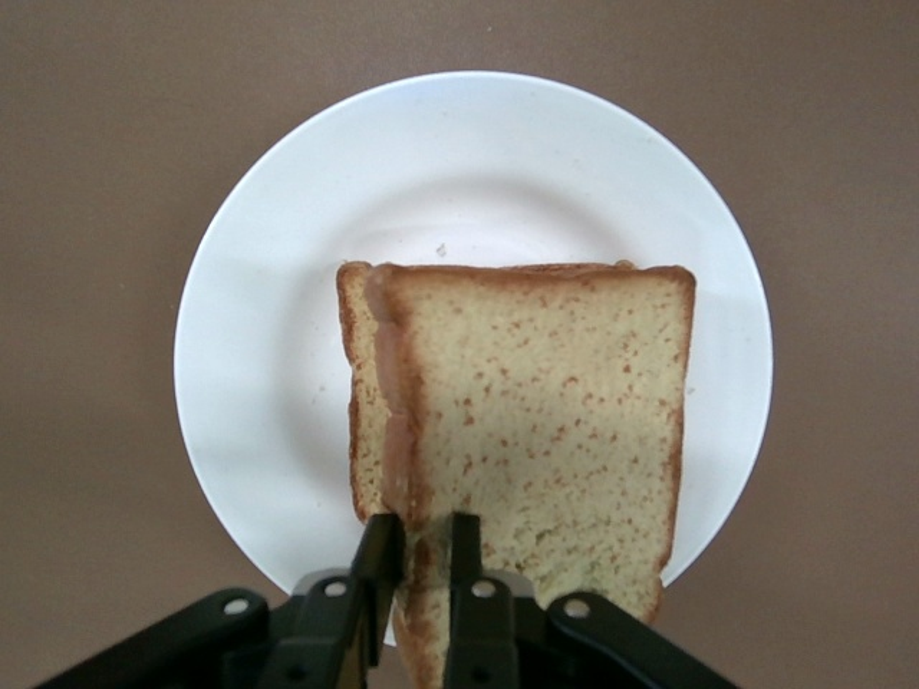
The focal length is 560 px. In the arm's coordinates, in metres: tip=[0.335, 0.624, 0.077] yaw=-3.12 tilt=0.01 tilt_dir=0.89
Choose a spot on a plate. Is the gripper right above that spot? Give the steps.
Plate: pixel (477, 168)
Spot straight below the gripper: (426, 549)
Offset right in the picture ≈ 0.019 m
Offset up in the picture ≈ 0.121 m
Picture right, in the arm's axes = (cos(yaw), sin(yaw)) = (cos(-3.12), sin(-3.12)) = (-1.000, -0.022)
Picture up, in the arm's axes = (-sin(yaw), cos(yaw)) = (0.022, -1.000)
Move = offset right × picture right + offset up × picture up = 0.019 × (-1.000, -0.022) + 0.121 × (0.022, -1.000) = (-0.016, -0.121) m
Target = tip + move = (0.335, 0.624) + (-0.016, -0.121) = (0.319, 0.503) m
Distance to move = √((-0.016)² + (-0.121)²) = 0.122 m
Lined up (within 0.02 m)? 0.122 ≥ 0.02, so no
